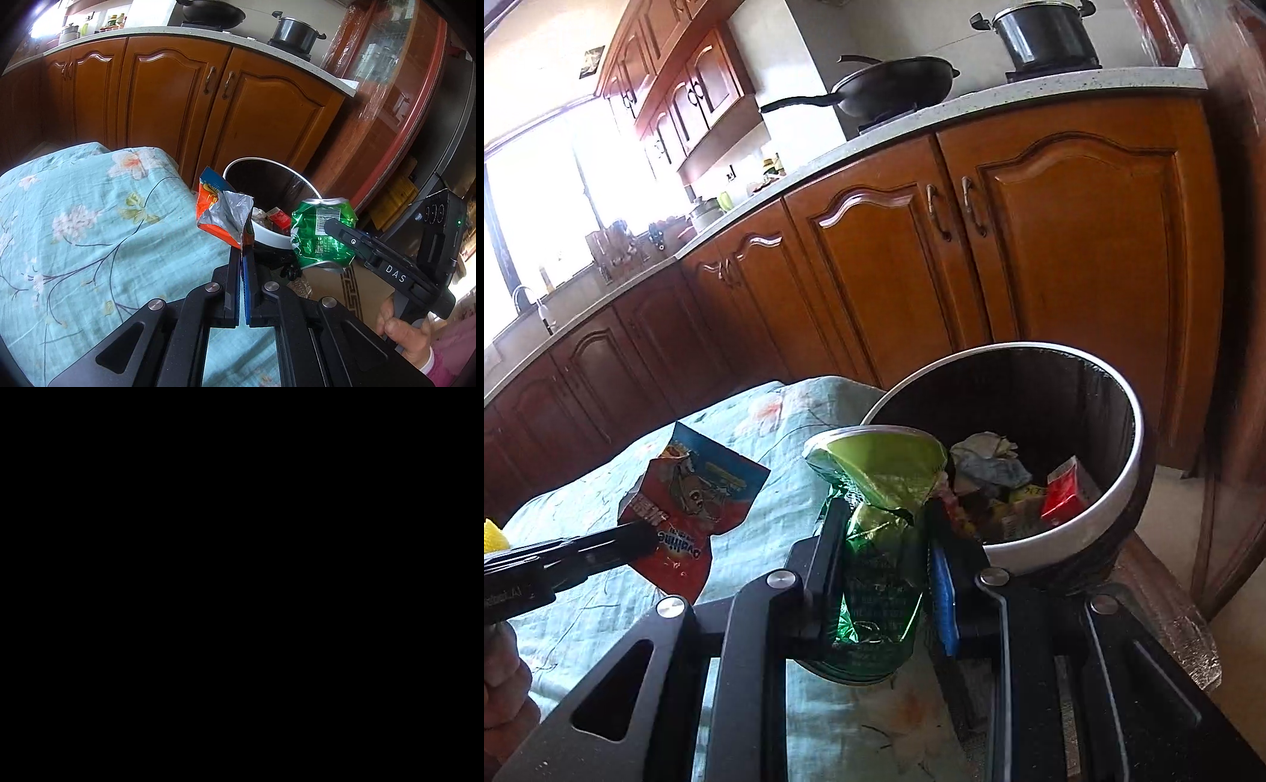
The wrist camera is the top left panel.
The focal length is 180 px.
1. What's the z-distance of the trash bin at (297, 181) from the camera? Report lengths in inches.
It's about 15.2 in away.
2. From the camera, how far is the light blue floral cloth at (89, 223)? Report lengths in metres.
Roughly 0.178 m.
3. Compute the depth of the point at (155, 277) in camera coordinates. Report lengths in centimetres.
Its depth is about 17.1 cm.
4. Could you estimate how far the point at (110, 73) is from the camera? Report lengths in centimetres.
51.4 cm, roughly.
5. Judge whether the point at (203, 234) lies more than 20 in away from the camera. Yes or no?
no
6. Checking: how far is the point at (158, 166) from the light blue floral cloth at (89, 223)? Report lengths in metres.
About 0.161 m.
